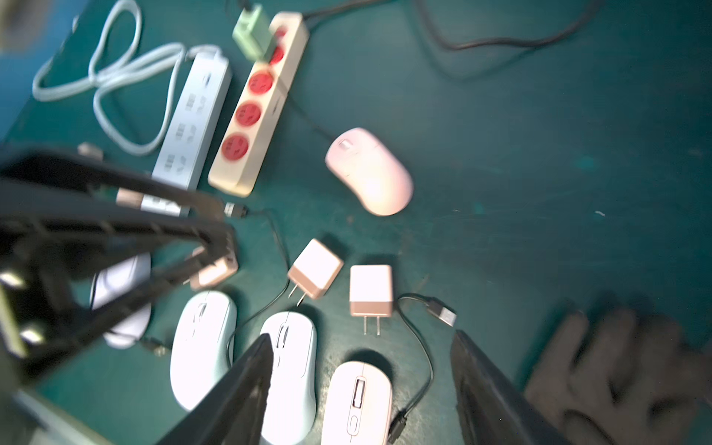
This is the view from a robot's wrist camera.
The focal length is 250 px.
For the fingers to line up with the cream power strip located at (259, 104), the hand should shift 134 mm left.
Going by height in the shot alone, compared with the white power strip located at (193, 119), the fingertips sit lower.
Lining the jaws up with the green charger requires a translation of 134 mm left and 132 mm up.
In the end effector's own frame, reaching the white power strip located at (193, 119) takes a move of 228 mm left, 39 mm up and 288 mm forward.
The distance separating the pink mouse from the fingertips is 204 mm.
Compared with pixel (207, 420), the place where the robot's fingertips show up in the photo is higher.
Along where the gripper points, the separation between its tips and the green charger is 298 mm.
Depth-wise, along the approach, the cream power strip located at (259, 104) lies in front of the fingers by 285 mm.
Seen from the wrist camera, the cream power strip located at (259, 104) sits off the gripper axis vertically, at 57 mm up.
